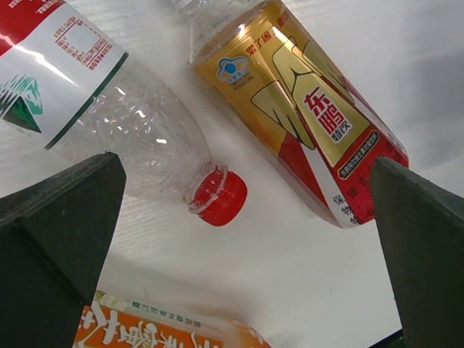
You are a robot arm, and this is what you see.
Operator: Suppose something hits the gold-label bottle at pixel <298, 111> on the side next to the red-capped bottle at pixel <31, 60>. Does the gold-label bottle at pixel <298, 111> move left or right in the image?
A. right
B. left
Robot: A
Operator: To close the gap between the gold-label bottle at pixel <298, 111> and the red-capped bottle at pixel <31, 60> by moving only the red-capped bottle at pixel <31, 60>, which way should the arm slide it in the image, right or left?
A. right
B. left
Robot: A
